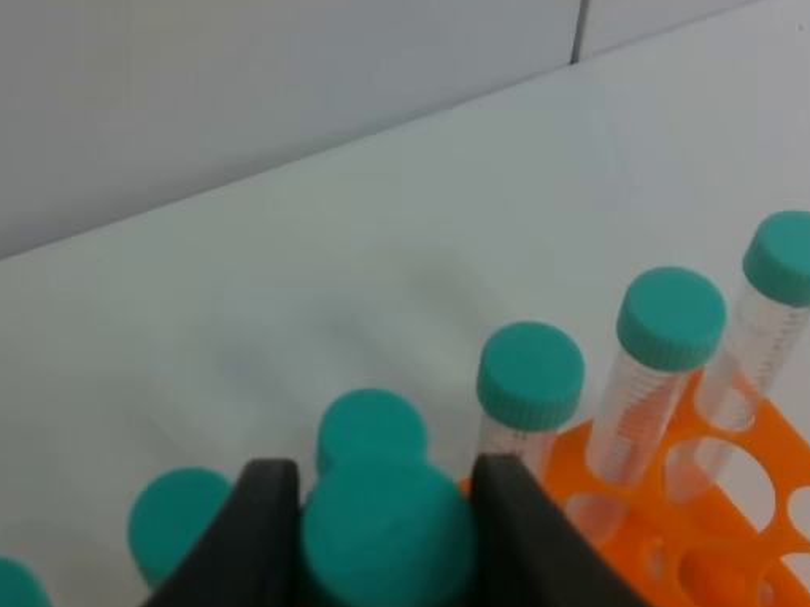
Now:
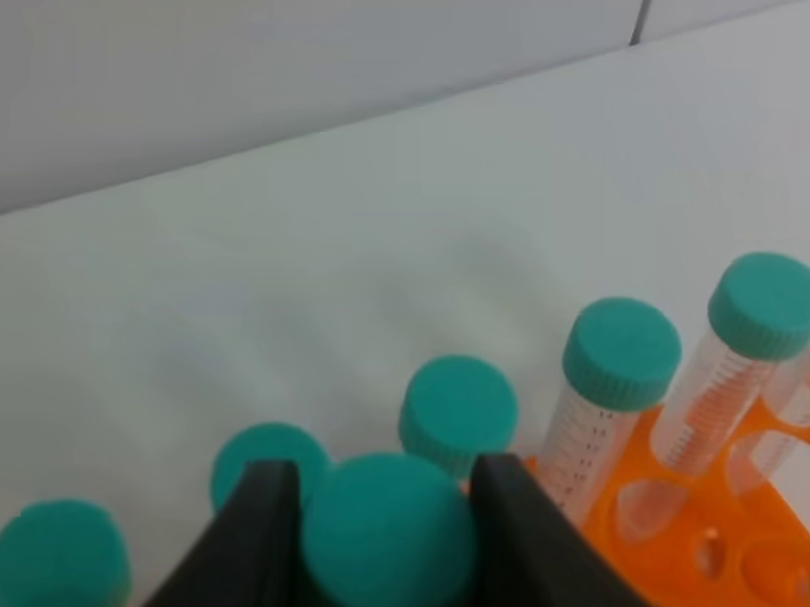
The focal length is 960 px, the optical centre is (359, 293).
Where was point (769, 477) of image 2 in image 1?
[716, 480]
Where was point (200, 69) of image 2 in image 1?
[146, 119]
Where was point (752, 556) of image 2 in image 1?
[691, 562]
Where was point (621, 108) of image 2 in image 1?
[565, 127]
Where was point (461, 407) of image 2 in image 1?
[371, 440]
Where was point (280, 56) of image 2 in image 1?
[224, 101]
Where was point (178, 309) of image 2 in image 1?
[135, 355]
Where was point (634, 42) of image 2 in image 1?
[573, 60]
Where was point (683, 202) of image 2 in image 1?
[627, 215]
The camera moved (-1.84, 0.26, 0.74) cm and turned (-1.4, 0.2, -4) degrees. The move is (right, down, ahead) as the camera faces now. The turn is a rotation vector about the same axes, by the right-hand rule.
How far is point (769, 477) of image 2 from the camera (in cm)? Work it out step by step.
In image 1: (716, 480)
Lens distortion: small
Without the rotation = (716, 480) rotated by (1.4, -0.2, 4) degrees = (698, 480)
Parallax in x = 698 - 769 = -71 px
Pixels from centre = 698 - 359 = 339 px
Depth = (focal length * move right - pixels from centre * move ahead) / parallax = (960 * (-1.84) - 339 * 0.74) / (-71) = (-1766.4 - 250.86) / (-71) = -2017.26 / (-71) = 28.4 cm
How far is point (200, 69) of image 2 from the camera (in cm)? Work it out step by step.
In image 1: (146, 119)
Lens distortion: small
Without the rotation = (146, 119) rotated by (1.4, -0.2, 4) degrees = (155, 80)
Parallax in x = 155 - 200 = -45 px
Pixels from centre = 155 - 359 = -204 px
Depth = (focal length * move right - pixels from centre * move ahead) / parallax = (960 * (-1.84) - (-204) * 0.74) / (-45) = (-1766.4 - (-150.96)) / (-45) = -1615.44 / (-45) = 35.9 cm
